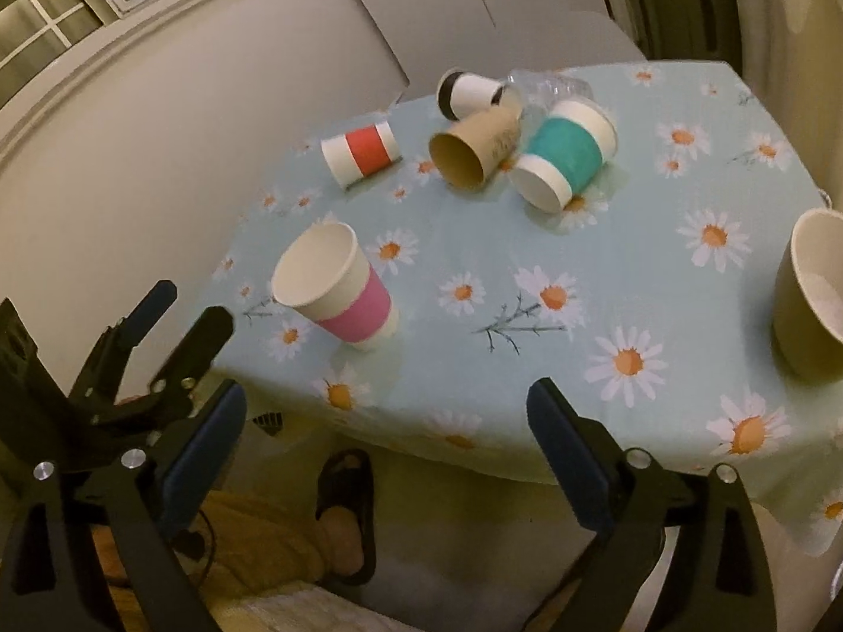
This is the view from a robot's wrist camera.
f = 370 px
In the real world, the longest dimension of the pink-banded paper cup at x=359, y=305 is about 104mm.
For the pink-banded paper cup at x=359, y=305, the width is 62mm.
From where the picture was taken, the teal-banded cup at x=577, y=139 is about 249mm away.
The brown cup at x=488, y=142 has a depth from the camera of 321mm.
